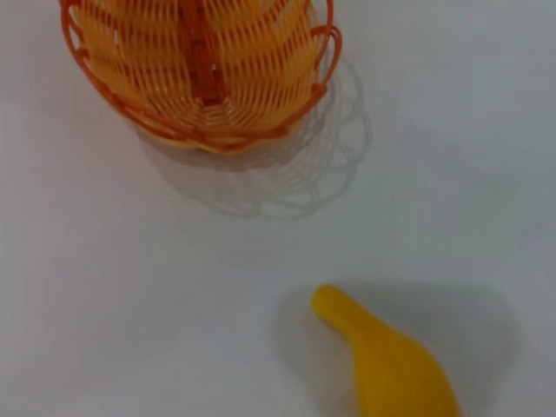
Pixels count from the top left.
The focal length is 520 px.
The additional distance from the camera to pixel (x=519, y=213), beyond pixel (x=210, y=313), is 3 centimetres.
